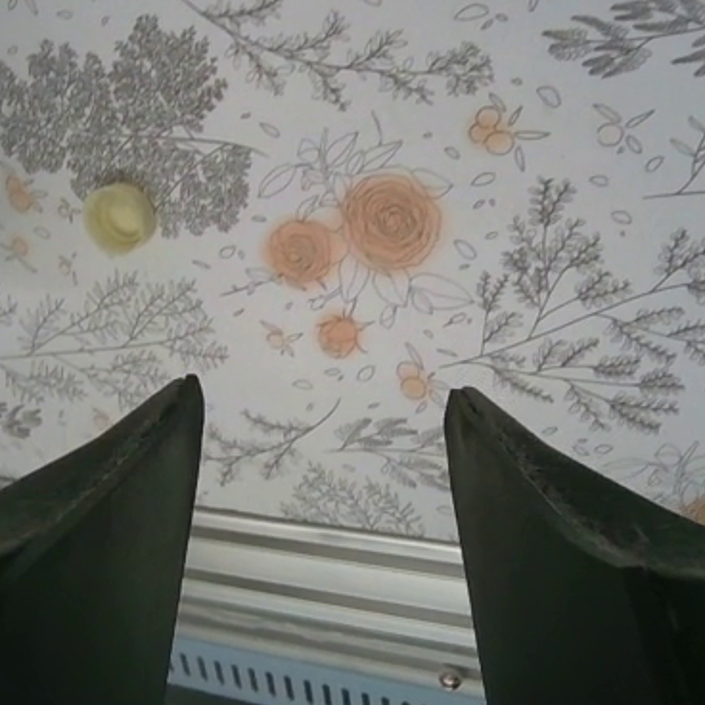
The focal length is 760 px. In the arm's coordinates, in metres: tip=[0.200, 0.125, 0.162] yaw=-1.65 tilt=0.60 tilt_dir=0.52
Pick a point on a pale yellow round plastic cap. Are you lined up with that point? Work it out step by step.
Pale yellow round plastic cap: pixel (121, 217)
Going straight down, the gripper lands at: (475, 210)
Offset right in the image ≈ -0.153 m
Offset up in the image ≈ -0.017 m
Image right, in the arm's axes = (cos(yaw), sin(yaw)) = (cos(-1.65), sin(-1.65)) = (-0.079, -0.997)
Image up, in the arm's axes = (-sin(yaw), cos(yaw)) = (0.997, -0.079)
Move = offset right × image right + offset up × image up = -0.153 × (-0.079, -0.997) + (-0.017) × (0.997, -0.079) = (-0.005, 0.154) m
Goal = tip + move = (0.200, 0.125) + (-0.005, 0.154) = (0.195, 0.279) m
Length of the move = √((-0.005)² + 0.154²) = 0.154 m
Lined up (within 0.02 m)? 0.154 ≥ 0.02, so no
